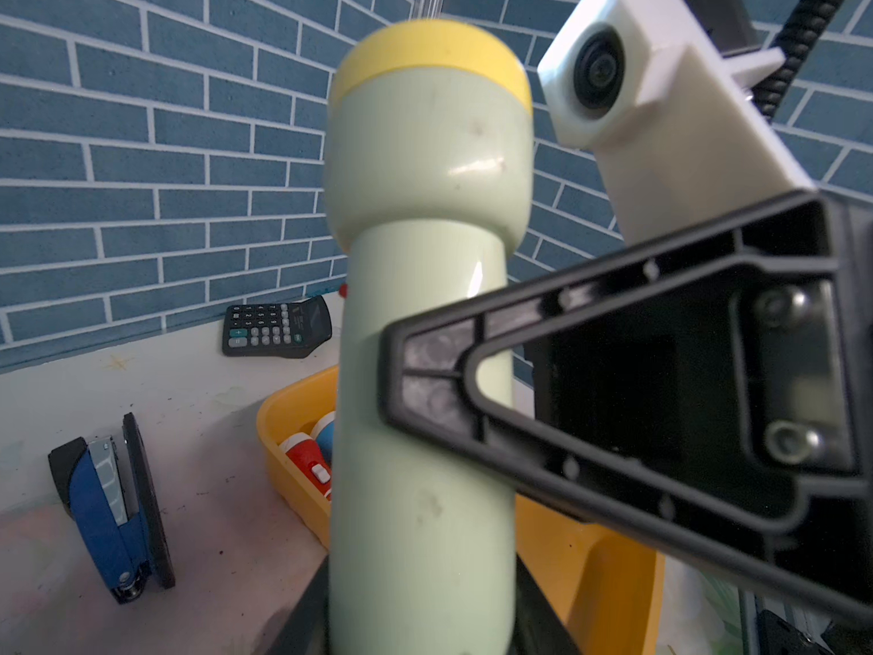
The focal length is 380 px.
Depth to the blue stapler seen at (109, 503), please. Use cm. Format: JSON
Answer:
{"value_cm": 29.0}
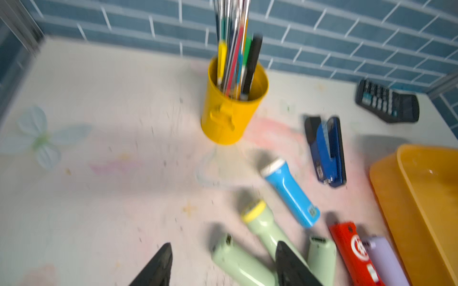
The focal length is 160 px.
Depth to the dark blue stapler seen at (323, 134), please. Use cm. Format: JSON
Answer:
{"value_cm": 34.5}
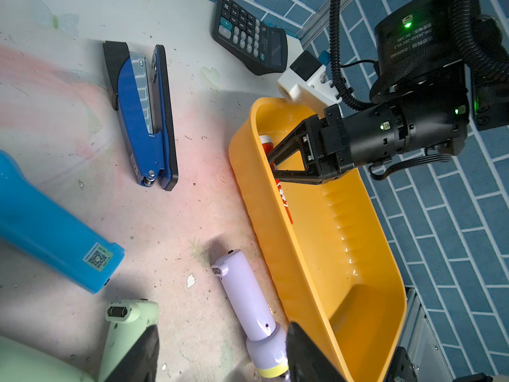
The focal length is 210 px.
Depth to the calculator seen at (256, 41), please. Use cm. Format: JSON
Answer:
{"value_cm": 38.0}
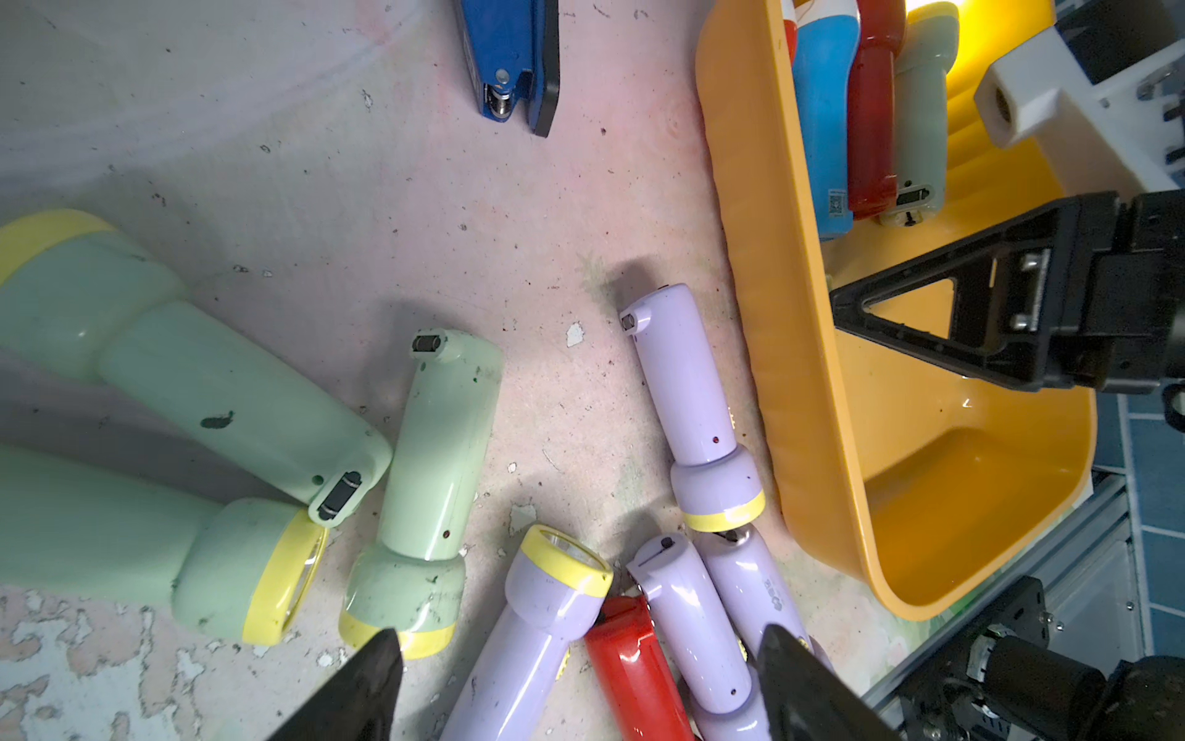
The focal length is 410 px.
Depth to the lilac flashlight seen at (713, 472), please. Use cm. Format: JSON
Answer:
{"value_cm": 21.0}
